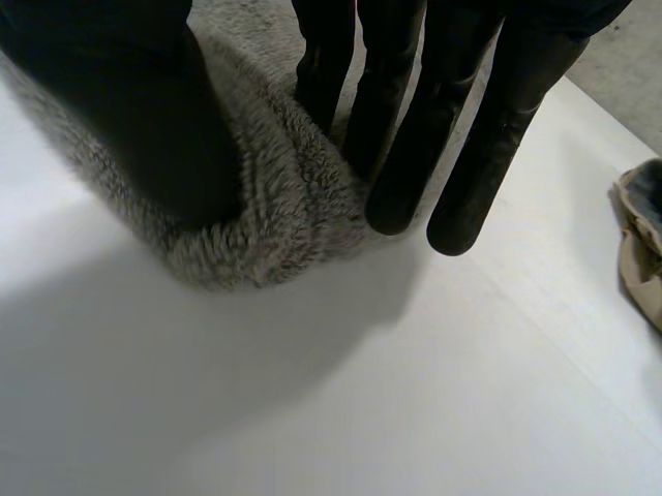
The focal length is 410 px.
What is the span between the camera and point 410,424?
0.130 metres

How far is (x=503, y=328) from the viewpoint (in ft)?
0.560

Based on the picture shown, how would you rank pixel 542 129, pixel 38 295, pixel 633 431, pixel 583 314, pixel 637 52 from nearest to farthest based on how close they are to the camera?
1. pixel 38 295
2. pixel 633 431
3. pixel 583 314
4. pixel 542 129
5. pixel 637 52

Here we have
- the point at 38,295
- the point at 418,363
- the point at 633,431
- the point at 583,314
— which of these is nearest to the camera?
the point at 38,295

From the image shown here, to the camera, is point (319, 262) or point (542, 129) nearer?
point (319, 262)

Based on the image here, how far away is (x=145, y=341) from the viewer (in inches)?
4.42

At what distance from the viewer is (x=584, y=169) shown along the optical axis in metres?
0.343

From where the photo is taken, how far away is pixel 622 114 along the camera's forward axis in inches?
22.36

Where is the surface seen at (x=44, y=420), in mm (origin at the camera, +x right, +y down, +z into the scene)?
(-68, 42, 97)

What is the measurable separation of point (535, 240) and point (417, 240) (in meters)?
0.097

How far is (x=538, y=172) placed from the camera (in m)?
0.289

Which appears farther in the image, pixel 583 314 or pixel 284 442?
pixel 583 314

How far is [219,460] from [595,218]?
29.5cm

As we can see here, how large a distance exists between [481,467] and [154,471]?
0.100m

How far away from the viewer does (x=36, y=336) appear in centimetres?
10.4

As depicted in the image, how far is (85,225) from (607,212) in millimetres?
342

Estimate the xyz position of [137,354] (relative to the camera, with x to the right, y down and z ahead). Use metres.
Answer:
(-0.052, 0.030, 0.110)

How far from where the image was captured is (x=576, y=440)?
0.154 m

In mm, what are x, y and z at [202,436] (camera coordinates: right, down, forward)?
(-33, 51, 107)

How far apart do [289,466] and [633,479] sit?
13.9cm

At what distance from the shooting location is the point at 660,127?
54.9 cm

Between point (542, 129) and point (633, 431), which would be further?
point (542, 129)
